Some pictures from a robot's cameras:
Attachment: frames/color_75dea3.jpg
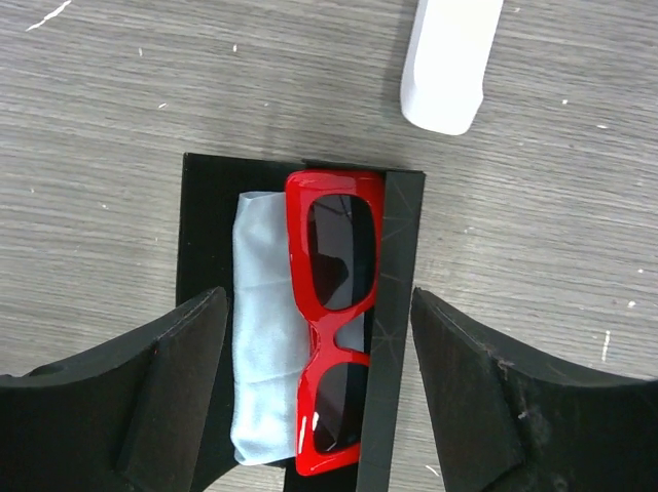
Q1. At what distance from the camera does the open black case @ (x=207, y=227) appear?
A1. 15.6 cm

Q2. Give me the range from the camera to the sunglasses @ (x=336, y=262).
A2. 16.7 cm

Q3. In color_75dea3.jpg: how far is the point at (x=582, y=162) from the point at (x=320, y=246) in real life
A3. 13.2 cm

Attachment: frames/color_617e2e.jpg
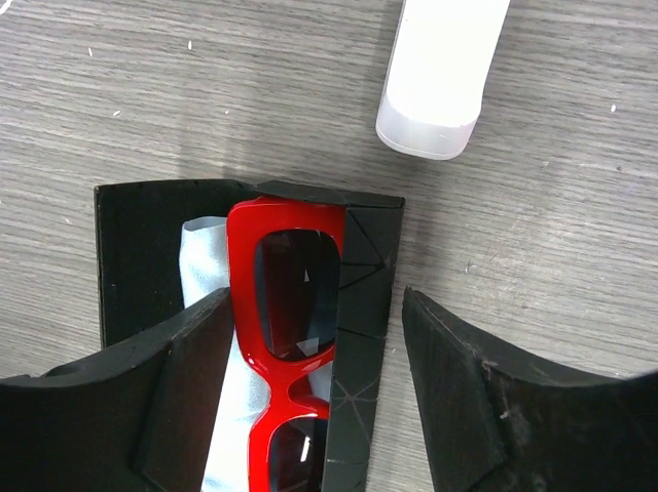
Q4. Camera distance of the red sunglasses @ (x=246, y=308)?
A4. 14.1 cm

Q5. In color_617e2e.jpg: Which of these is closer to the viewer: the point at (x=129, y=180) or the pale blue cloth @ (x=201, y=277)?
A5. the pale blue cloth @ (x=201, y=277)

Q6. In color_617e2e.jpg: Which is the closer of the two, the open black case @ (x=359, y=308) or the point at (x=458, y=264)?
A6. the open black case @ (x=359, y=308)

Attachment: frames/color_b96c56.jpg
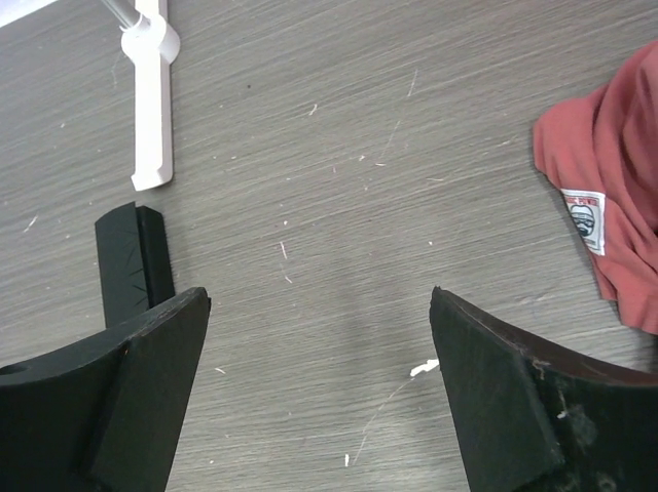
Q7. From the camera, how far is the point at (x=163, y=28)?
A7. 42.2 cm

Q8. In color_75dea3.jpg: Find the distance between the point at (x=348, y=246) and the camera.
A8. 16.6 cm

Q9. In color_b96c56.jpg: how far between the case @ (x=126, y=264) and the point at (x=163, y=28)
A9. 26.0 cm

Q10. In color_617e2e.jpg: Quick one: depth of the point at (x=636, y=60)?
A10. 13.0 cm

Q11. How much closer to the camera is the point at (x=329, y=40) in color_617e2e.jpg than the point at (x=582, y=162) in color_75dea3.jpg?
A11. 4.5 cm

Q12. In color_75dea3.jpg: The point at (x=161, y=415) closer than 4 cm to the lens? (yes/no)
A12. no

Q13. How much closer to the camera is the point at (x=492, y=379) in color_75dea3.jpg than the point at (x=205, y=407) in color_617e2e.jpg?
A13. 3.4 cm

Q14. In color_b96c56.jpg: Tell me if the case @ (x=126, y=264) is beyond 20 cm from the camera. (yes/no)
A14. yes

